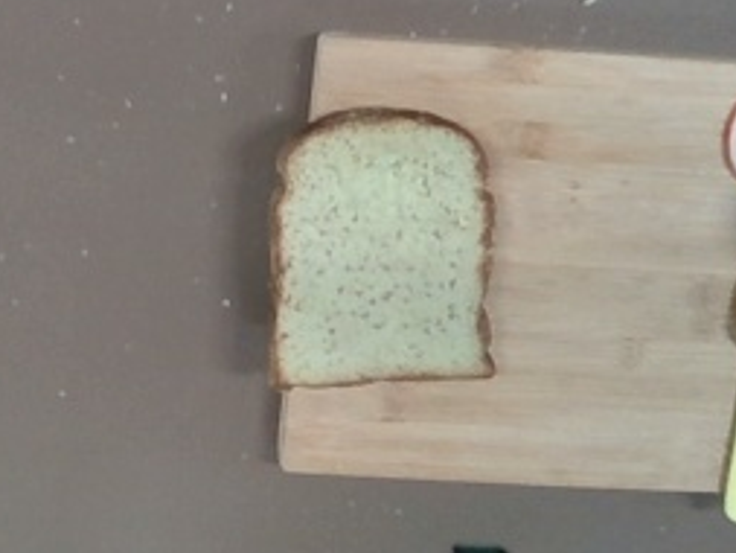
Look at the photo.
Query: Is the slice under 40 mm across? Answer yes or no.
Result: No.
Query: Which side of the image would the slice move toward on its way to the cutting board at x=624, y=237, the left or the right?
Result: right
